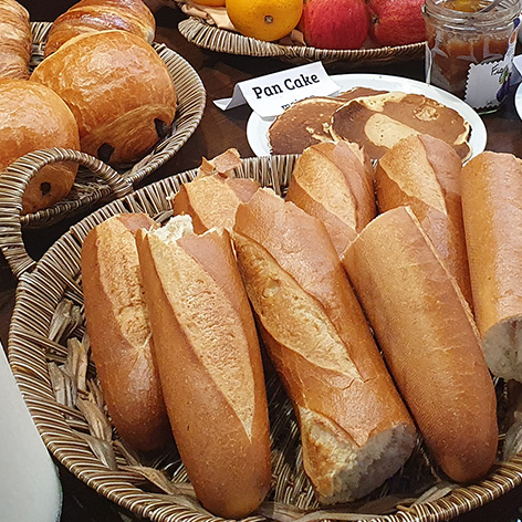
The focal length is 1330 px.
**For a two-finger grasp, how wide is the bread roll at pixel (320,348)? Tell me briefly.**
The bread roll at pixel (320,348) is approximately 57 mm in width.

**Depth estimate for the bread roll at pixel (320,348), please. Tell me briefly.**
The camera is separated from the bread roll at pixel (320,348) by 747 mm.

